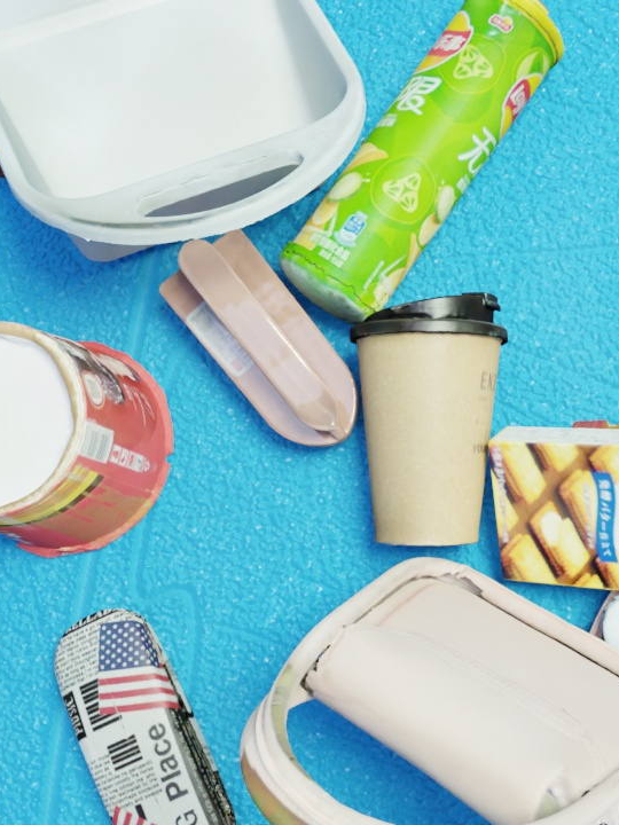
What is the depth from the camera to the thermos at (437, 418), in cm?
61.2
